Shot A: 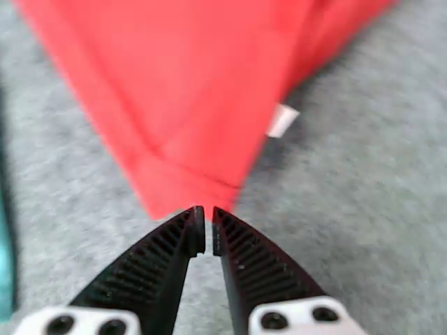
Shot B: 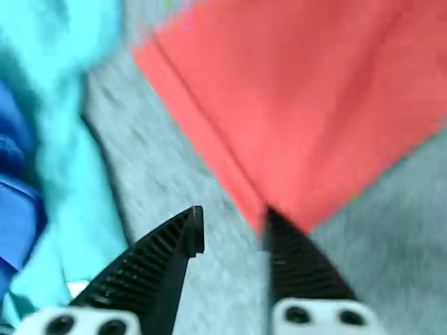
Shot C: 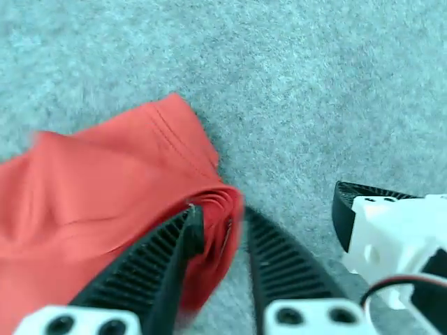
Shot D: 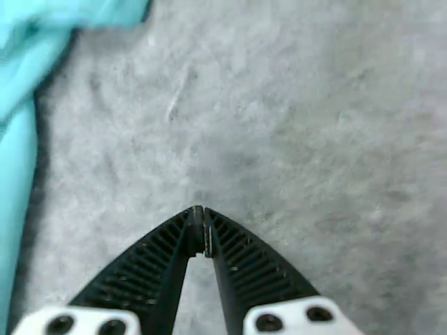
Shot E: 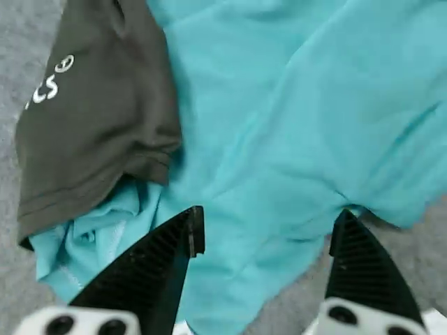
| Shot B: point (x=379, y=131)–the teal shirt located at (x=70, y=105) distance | 8 in. |
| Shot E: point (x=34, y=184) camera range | 8 in. |
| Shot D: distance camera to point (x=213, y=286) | 5 in. |
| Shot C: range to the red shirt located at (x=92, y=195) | 7 in. |
